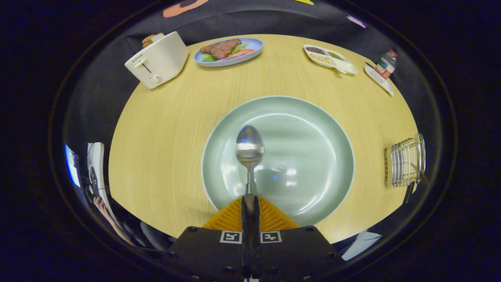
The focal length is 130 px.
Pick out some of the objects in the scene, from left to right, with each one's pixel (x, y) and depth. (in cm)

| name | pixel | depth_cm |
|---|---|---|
| green lettuce | [207, 57] | 25.8 |
| light green plate | [306, 169] | 16.2 |

